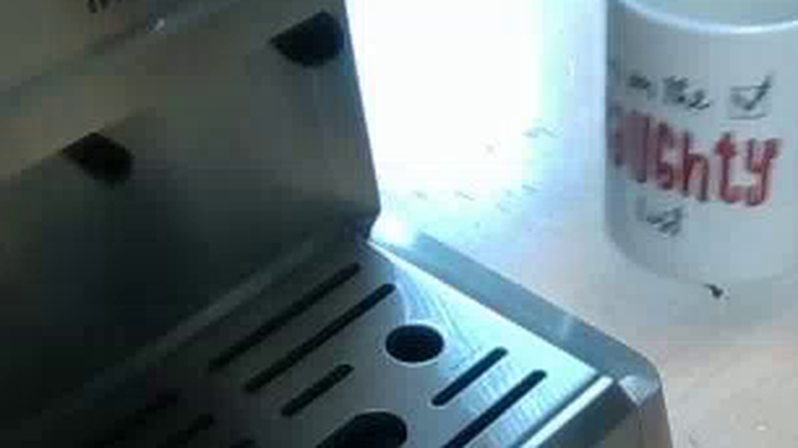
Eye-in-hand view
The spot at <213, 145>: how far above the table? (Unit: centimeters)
around 11.6 cm
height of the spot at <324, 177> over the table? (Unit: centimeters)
around 8.2 cm
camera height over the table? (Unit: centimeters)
around 38.7 cm
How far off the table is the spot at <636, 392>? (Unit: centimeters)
around 5.4 cm
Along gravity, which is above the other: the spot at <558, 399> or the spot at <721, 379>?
the spot at <558, 399>
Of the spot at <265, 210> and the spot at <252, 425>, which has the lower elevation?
the spot at <252, 425>
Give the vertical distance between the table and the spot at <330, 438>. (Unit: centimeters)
around 5.6 cm
